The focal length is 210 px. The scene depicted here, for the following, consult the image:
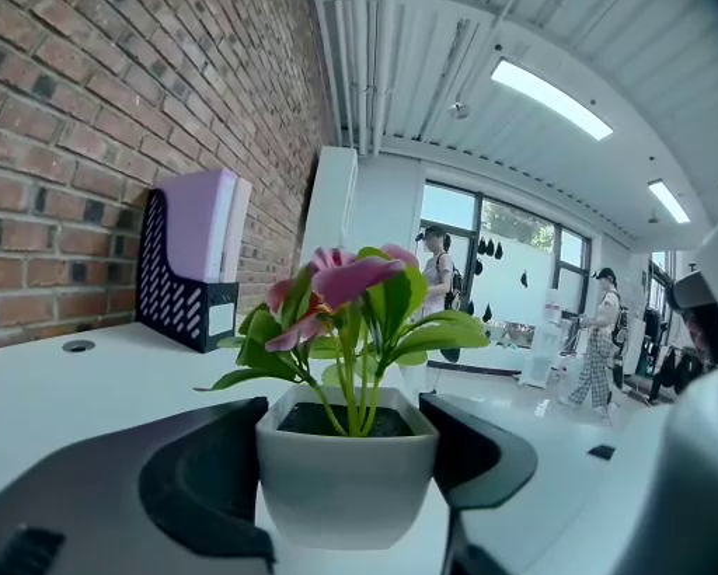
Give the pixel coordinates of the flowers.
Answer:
[340, 288]

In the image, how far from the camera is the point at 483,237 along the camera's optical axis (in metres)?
2.89

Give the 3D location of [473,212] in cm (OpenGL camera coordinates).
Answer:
(170.0, 111.0, -287.2)

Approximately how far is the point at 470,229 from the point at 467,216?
19.1 cm

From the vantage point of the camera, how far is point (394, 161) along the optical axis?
257.3 centimetres

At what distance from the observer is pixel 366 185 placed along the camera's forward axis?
8.361ft

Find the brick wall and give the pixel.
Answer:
(63, 128)

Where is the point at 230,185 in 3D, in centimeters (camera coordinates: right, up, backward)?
(-22.5, 18.3, -31.7)

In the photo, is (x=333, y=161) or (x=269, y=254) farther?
(x=333, y=161)

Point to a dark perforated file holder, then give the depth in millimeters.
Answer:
(187, 282), 310 millimeters

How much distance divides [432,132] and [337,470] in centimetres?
314.0

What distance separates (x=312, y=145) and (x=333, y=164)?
22.0 centimetres

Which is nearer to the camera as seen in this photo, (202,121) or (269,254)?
(202,121)

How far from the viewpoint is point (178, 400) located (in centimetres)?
19.2

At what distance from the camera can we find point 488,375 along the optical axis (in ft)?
8.96

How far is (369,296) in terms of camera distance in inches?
3.46

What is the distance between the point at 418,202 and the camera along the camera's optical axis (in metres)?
2.58

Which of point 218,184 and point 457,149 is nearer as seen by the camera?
point 218,184

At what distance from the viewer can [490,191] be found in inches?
108.14

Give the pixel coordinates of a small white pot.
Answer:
(347, 483)

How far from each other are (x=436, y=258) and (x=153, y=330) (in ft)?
5.85
